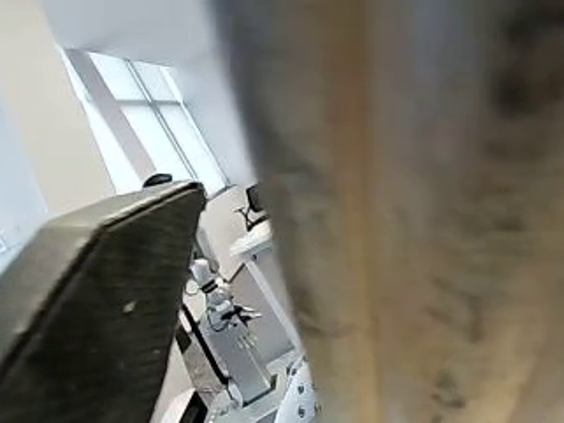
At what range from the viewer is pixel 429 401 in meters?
0.070

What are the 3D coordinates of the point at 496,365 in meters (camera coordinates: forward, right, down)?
(0.062, 0.026, 0.019)

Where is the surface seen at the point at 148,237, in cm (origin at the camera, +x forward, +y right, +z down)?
(8.2, -1.8, 0.3)

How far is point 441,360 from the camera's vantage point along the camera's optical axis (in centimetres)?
6.4

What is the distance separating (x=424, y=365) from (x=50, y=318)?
4.3 cm

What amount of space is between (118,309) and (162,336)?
10 millimetres

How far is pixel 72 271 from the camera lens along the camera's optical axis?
7.0 cm

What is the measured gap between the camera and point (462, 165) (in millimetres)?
46

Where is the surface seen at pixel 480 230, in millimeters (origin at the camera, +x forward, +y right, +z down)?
(49, 19, 2)

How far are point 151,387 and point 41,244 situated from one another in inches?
0.95

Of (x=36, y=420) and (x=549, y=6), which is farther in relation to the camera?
(x=36, y=420)

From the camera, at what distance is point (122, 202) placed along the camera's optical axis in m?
0.085

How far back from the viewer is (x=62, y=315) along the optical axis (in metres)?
0.067

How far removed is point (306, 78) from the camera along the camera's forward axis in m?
0.048

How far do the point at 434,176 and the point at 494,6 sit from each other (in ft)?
0.052

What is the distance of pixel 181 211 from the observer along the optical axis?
0.299 feet

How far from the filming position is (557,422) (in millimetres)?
69
